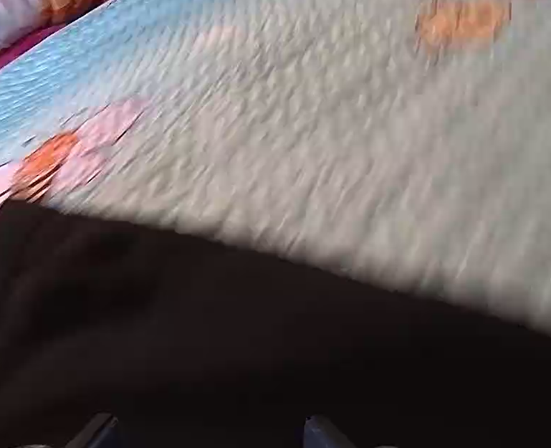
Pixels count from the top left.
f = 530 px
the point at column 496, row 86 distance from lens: 308 millimeters
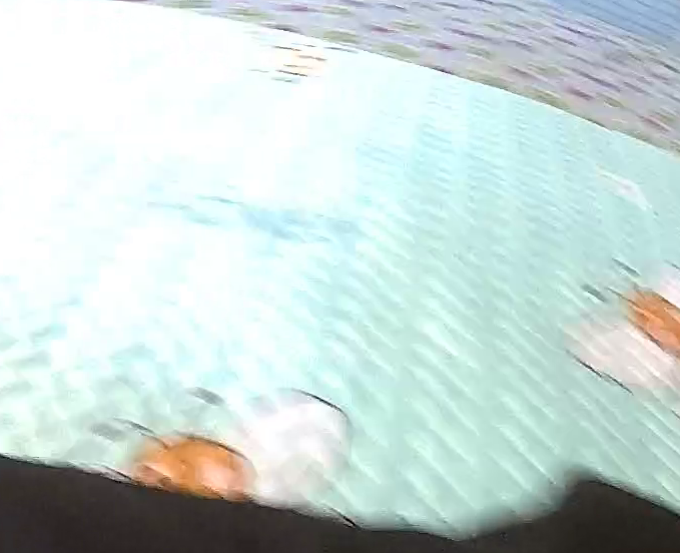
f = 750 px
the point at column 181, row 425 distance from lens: 303 millimeters
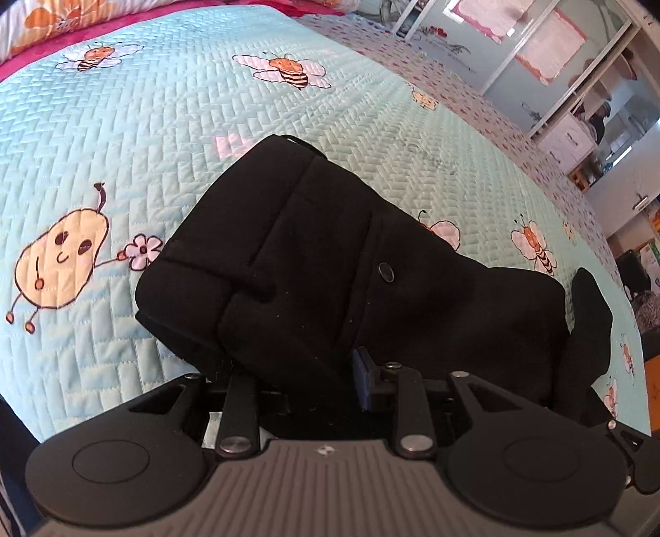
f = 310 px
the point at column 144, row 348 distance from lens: 169 millimeters
